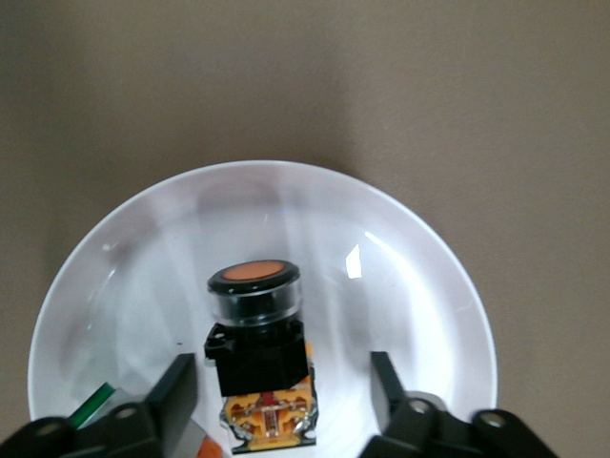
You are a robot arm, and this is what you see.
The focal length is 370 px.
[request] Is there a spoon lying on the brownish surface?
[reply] No, there is no spoon in view.
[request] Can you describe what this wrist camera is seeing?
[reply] A shiny white round plate sits on a plain brownish surface. On it is a push-button switch with an orange top, a black body and a yellowish see-through base, and part of a green, white and orange object shows near the left gripper finger. Two black gripper fingers reach in from the bottom of the view.
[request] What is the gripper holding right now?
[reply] Nothing; its fingers are open.
[request] Looking at this photo, what's the depth of the small pinkish-white plate @ [410, 277] in millimetres? A rough figure will do.
[reply] It's roughly 151 millimetres from the lens.
[request] Point [192, 94] — depth in millimetres? A rough figure will do.
[reply] It's roughly 148 millimetres from the lens.
